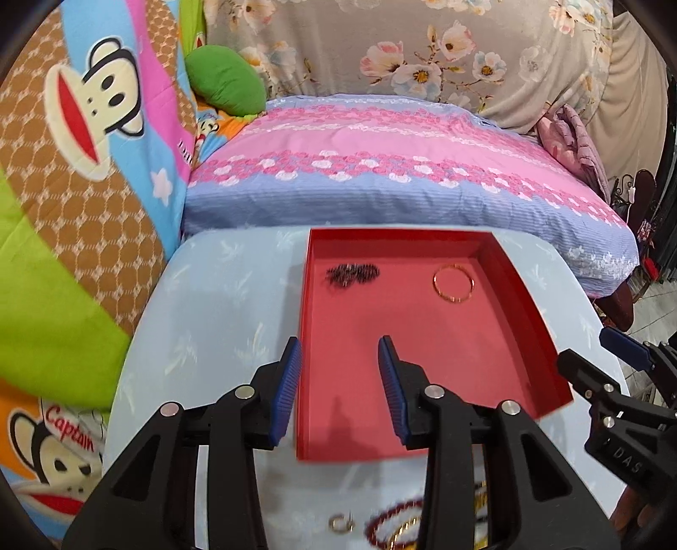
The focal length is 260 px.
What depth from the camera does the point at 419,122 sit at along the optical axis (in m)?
0.74

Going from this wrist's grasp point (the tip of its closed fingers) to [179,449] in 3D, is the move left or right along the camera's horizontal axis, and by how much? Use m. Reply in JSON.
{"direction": "left", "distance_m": 0.045}

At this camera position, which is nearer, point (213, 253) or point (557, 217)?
point (213, 253)

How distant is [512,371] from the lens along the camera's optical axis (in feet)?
0.71

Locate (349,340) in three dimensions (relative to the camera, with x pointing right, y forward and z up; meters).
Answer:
(0.011, 0.253, -0.065)

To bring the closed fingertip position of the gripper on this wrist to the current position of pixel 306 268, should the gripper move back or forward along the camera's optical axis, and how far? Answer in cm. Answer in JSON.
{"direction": "forward", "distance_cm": 12.5}

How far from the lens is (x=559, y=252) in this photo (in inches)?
16.68

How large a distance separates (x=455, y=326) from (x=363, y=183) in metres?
0.27

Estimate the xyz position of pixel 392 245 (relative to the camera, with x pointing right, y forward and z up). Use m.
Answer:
(0.067, 0.317, 0.036)

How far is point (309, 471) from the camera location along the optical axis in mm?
166

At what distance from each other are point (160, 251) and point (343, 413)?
1.060 feet

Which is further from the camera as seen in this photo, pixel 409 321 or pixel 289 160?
pixel 289 160

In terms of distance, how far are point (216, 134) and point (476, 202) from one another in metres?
0.61

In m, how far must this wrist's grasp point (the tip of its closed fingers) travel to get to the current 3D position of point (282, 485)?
0.15

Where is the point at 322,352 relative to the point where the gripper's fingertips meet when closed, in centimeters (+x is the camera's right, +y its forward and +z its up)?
(-1.5, 11.3, -4.0)

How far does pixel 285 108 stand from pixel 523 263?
0.90 m

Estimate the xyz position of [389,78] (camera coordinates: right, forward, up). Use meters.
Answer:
(0.215, 0.844, 0.821)

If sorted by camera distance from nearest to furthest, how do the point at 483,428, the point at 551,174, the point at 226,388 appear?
the point at 483,428
the point at 226,388
the point at 551,174

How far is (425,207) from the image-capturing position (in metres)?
0.41

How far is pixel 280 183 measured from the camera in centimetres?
40.1

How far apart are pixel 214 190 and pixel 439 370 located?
42.6 cm

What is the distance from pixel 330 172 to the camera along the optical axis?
0.43 meters

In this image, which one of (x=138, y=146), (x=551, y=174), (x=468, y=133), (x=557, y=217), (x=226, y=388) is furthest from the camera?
(x=468, y=133)

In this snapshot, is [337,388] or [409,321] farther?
[409,321]

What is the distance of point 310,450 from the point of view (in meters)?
0.18

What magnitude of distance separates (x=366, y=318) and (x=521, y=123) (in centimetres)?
123.0

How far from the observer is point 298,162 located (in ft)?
1.49
